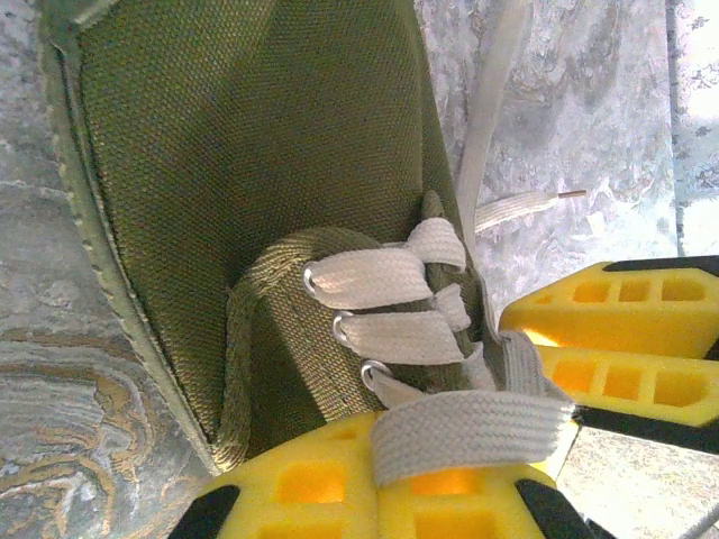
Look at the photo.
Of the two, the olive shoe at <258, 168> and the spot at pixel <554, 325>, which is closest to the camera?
Going with the olive shoe at <258, 168>.
